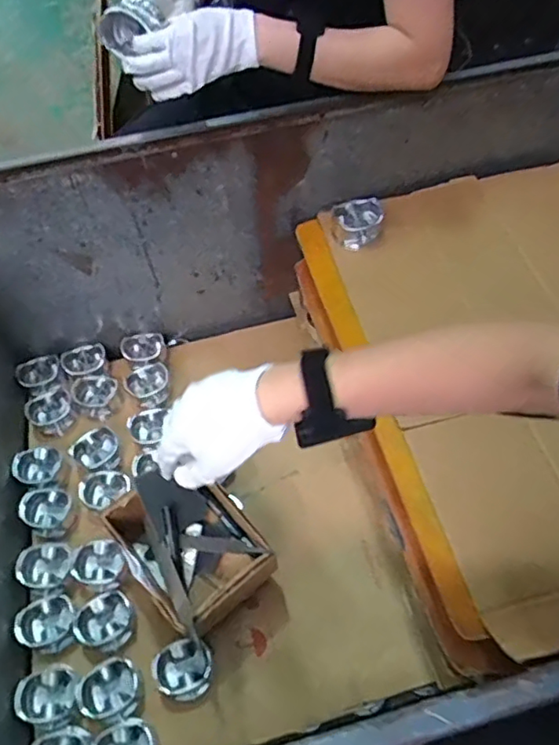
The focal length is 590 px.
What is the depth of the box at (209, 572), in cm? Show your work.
Edges: (134, 478), (240, 603)
Real size ≈ 22.8 cm
Size in pixels = sqrt((240 - 134)^2 + (603 - 478)^2) = 164 px
Distance = focal length * real size / size in pixels = 590 * 22.8 / 164 = 82.0 cm
